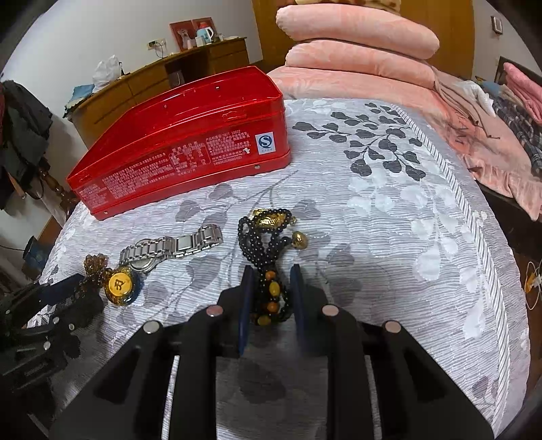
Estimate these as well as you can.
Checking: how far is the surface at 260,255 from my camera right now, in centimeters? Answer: 12.6 centimetres
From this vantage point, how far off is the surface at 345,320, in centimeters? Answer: 7.0 centimetres
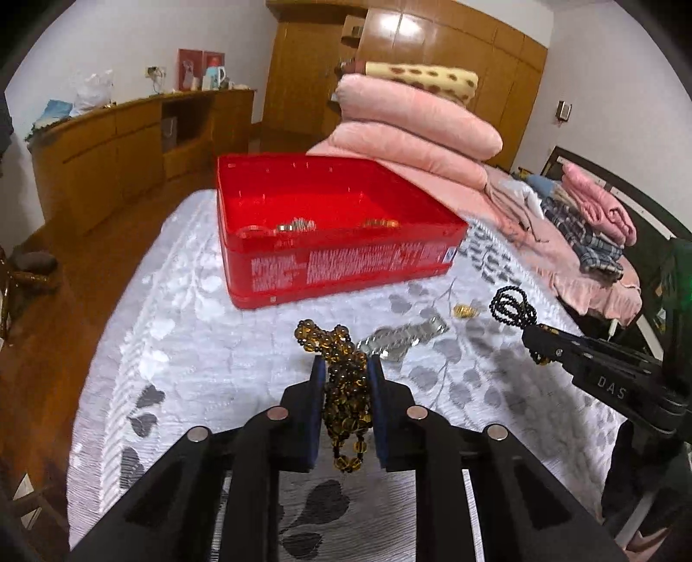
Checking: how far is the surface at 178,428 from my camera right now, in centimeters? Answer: 12.1 centimetres
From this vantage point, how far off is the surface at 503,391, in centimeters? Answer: 19.0 centimetres
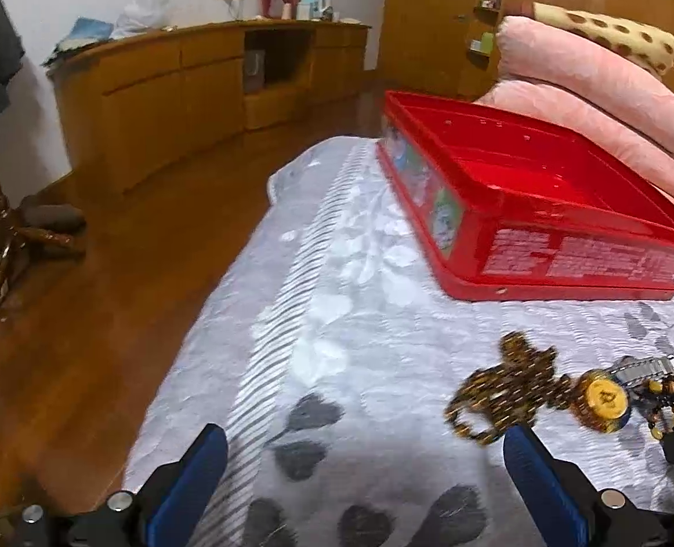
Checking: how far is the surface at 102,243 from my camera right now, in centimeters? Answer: 107.4 centimetres
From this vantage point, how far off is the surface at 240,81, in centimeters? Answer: 150.8 centimetres
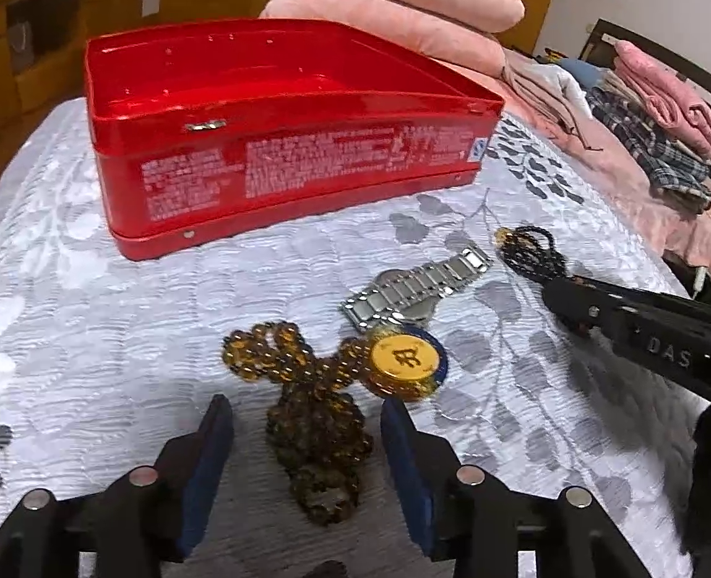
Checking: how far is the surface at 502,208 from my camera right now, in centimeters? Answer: 25.2 centimetres
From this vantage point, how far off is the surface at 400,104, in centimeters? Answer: 17.2 centimetres
